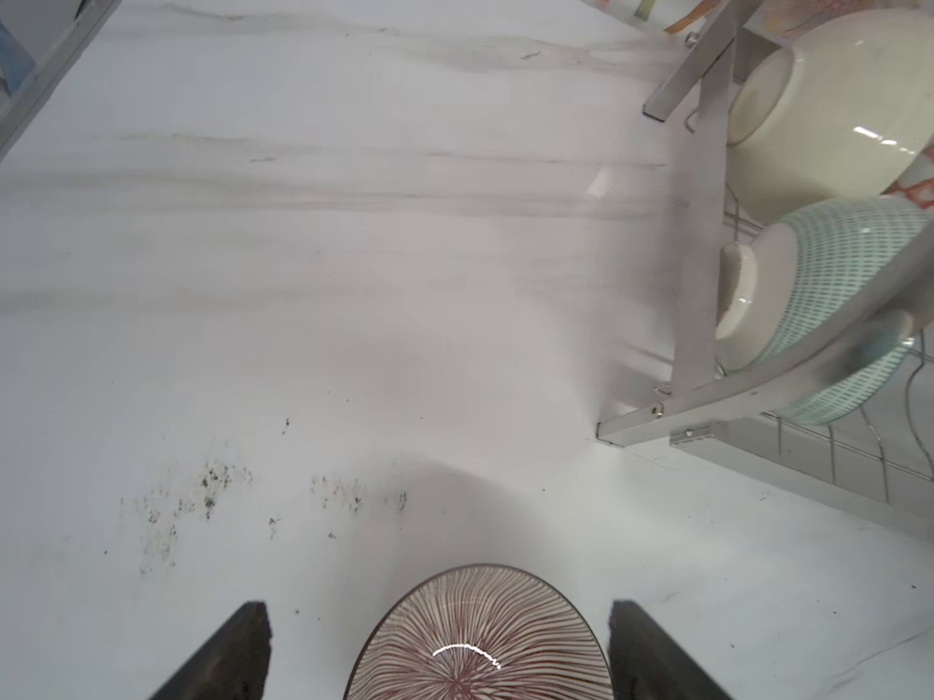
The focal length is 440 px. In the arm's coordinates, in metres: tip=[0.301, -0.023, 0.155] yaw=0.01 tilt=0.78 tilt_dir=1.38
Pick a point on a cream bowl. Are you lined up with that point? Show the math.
Cream bowl: at (839, 107)
Going straight down, the gripper lands at: (381, 567)
Offset right in the image: about 0.219 m
Offset up in the image: about 0.213 m
Image right, in the arm's axes = (cos(yaw), sin(yaw)) = (cos(0.01), sin(0.01)) = (1.000, 0.010)
Image up, in the arm's axes = (-sin(yaw), cos(yaw)) = (-0.010, 1.000)
Move = offset right * image right + offset up * image up = 0.219 * (1.000, 0.010) + 0.213 * (-0.010, 1.000) = (0.217, 0.215) m
New position = tip + move = (0.301, -0.023) + (0.217, 0.215) = (0.518, 0.192) m
Length of the move = sqrt(0.217^2 + 0.215^2) = 0.305 m
Lined up (within 0.02 m)? 0.305 >= 0.02, so no
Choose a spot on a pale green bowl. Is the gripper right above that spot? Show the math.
Pale green bowl: at (852, 234)
Going straight down, the gripper lands at: (381, 567)
Offset right in the image: about 0.192 m
Offset up in the image: about 0.134 m
Image right, in the arm's axes = (cos(yaw), sin(yaw)) = (cos(0.01), sin(0.01)) = (1.000, 0.010)
Image up, in the arm's axes = (-sin(yaw), cos(yaw)) = (-0.010, 1.000)
Move = offset right * image right + offset up * image up = 0.192 * (1.000, 0.010) + 0.134 * (-0.010, 1.000) = (0.191, 0.136) m
New position = tip + move = (0.301, -0.023) + (0.191, 0.136) = (0.492, 0.113) m
Length of the move = sqrt(0.191^2 + 0.136^2) = 0.234 m
Lined up (within 0.02 m)? 0.234 >= 0.02, so no
